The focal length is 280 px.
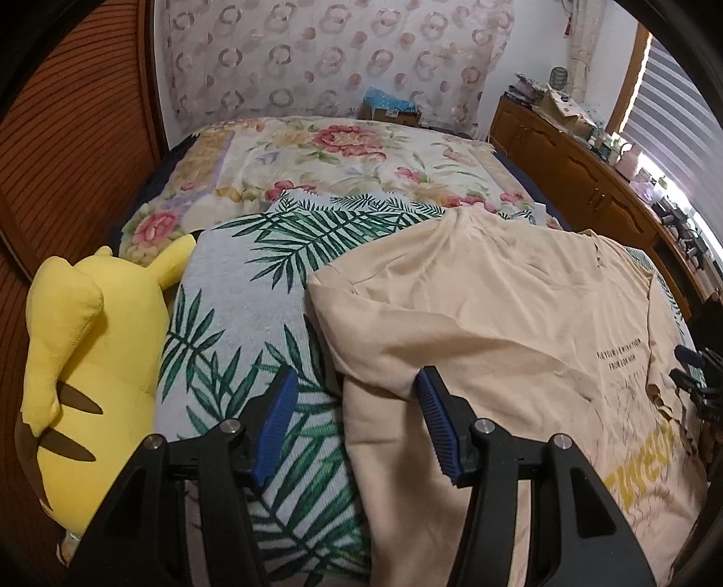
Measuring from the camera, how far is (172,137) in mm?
1342

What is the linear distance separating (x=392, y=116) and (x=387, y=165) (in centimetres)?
89.4

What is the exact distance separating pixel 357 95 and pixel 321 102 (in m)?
0.233

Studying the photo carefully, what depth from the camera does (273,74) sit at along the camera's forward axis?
47.76 inches

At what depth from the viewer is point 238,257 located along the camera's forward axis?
0.163 metres

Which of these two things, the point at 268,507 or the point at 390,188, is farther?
the point at 390,188

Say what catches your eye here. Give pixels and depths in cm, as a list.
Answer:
- palm-leaf towel (253,289): 15.1 cm
- bed (316,154): 80.6 cm

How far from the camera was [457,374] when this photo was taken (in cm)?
12.2

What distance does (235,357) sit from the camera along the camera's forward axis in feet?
0.415

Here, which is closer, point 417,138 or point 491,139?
point 417,138

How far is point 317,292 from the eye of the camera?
139 millimetres

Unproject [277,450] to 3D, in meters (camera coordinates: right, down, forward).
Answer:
(-0.027, 0.050, 0.080)

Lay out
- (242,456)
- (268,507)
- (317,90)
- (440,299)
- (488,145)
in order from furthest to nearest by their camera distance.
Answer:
1. (317,90)
2. (488,145)
3. (440,299)
4. (268,507)
5. (242,456)

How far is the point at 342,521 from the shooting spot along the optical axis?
0.090 metres

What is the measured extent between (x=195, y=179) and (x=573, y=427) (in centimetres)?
83.9

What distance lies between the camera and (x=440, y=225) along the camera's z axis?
186 mm

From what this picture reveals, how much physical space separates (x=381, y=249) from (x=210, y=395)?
0.127 metres

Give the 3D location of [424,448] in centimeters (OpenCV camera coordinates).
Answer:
(2.7, 6.1, 10.2)
